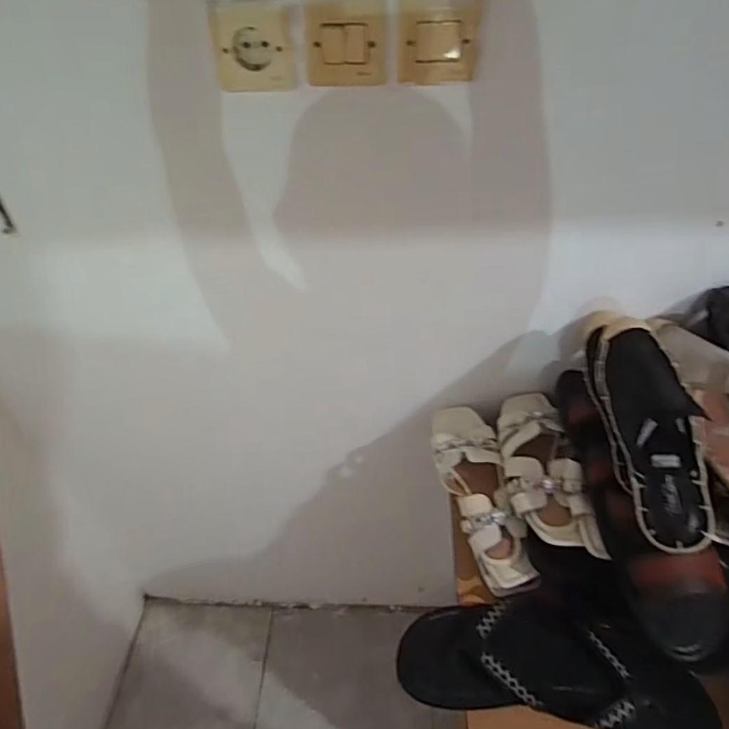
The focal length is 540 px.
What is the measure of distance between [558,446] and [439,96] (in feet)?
1.607

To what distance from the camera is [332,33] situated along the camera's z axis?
48.7cm

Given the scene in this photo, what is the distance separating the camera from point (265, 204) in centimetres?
63.7

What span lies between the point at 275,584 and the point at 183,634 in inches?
9.84

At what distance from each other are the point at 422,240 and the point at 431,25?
0.882 feet

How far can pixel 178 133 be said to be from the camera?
57.9cm

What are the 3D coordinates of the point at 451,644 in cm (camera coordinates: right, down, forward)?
(9.8, 31.4, 63.1)

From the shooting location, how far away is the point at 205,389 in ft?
3.108

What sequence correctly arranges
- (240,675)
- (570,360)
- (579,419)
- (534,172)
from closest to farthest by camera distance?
(534,172) → (579,419) → (570,360) → (240,675)

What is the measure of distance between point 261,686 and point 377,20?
4.471 feet

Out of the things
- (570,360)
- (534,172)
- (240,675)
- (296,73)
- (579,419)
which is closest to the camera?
(296,73)

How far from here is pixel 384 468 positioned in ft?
4.680

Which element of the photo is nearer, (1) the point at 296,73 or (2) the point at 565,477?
(1) the point at 296,73

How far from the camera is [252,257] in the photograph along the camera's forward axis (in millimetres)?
699

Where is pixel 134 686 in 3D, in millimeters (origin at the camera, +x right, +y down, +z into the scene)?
(-536, 744, 1299)

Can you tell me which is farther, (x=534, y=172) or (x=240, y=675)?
(x=240, y=675)

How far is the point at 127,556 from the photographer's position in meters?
1.066

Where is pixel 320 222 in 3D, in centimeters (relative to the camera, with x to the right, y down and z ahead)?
(-5.5, -18.2, 67.3)

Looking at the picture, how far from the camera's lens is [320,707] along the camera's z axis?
4.165 feet

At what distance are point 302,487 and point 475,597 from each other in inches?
15.91

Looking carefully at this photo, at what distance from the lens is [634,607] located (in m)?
0.577

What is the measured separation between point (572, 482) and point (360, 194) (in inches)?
17.51

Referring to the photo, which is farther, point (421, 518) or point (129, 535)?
point (421, 518)
